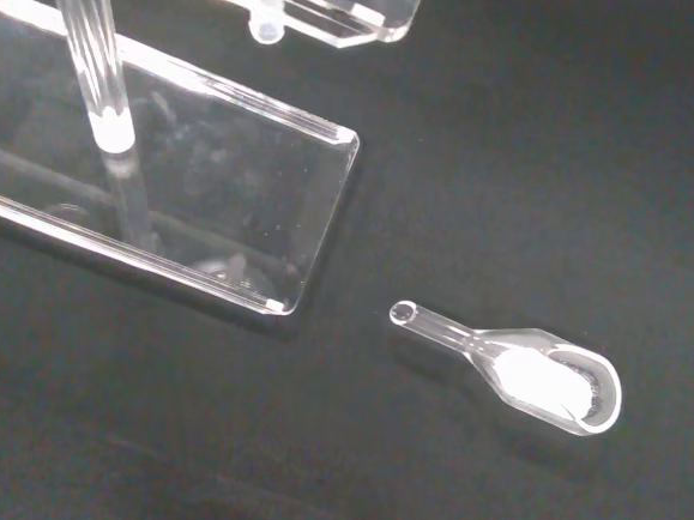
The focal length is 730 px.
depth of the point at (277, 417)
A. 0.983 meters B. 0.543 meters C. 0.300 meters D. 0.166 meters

C. 0.300 meters

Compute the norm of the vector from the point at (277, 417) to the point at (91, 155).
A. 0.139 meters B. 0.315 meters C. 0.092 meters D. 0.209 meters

A. 0.139 meters

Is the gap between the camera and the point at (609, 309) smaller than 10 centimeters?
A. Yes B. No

B. No

